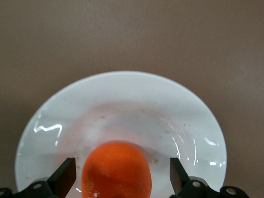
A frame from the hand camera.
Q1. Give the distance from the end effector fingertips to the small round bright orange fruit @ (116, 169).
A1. 0.021 meters

